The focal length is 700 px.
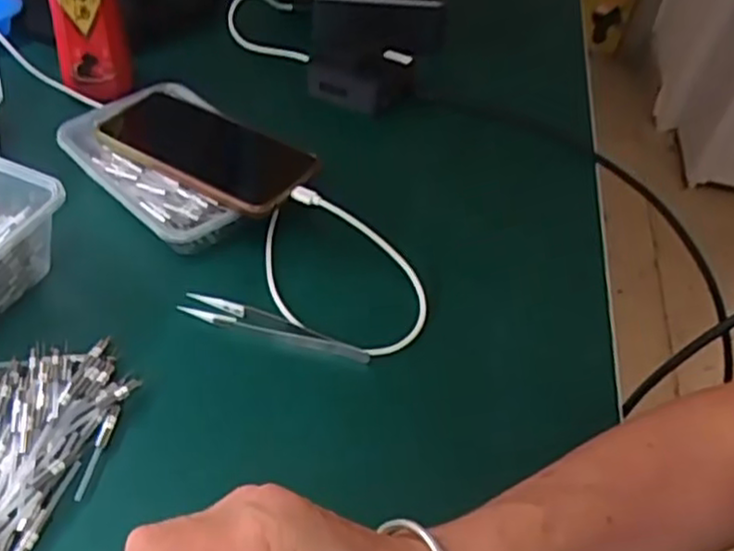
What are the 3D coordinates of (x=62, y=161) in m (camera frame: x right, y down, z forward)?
(-0.232, -0.087, 0.517)

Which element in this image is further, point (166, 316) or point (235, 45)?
point (235, 45)

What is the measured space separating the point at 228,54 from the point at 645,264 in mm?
1315

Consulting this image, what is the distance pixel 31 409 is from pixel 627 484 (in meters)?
0.300

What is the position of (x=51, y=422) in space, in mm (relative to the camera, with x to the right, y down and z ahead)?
(-171, 80, 359)

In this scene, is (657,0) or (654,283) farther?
(657,0)

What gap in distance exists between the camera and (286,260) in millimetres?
487

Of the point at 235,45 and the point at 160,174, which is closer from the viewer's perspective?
the point at 160,174

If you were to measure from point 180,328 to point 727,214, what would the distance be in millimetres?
1926

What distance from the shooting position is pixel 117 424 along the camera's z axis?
1.254 feet

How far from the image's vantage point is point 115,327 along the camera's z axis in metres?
0.441

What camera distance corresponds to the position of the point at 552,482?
317 mm

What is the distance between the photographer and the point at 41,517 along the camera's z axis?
333 millimetres

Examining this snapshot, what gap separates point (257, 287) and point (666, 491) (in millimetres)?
264

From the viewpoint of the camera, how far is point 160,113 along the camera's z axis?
0.561 metres

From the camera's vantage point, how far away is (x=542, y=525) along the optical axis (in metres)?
0.290

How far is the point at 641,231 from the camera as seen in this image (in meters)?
1.803

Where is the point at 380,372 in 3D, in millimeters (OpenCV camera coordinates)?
(7, 61, 438)

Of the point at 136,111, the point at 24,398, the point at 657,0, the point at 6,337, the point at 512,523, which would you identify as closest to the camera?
the point at 512,523

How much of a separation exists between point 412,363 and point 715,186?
6.065 feet

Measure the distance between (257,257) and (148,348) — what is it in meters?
0.103

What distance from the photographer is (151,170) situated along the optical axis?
1.652 ft

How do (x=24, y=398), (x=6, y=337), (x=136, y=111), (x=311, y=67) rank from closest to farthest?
(x=24, y=398) → (x=6, y=337) → (x=136, y=111) → (x=311, y=67)
